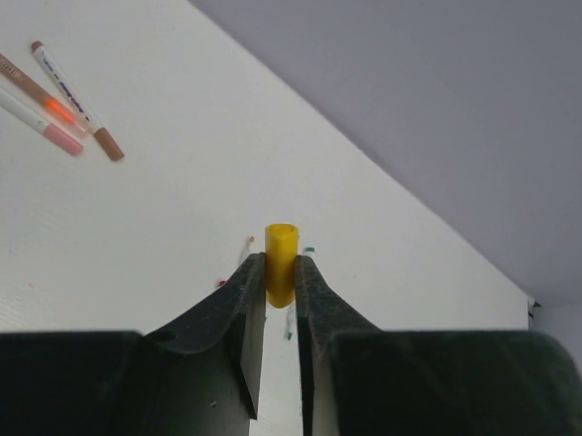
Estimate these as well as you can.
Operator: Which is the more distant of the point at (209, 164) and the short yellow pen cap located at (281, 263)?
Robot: The point at (209, 164) is more distant.
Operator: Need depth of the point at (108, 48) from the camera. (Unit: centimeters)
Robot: Looks like 39.1 cm.
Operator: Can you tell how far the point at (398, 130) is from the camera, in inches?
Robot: About 21.5 in.
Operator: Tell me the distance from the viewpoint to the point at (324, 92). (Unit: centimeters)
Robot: Somewhere near 53.5 cm.
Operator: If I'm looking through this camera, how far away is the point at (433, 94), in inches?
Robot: 19.0 in.
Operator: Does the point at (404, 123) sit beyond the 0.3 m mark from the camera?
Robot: yes
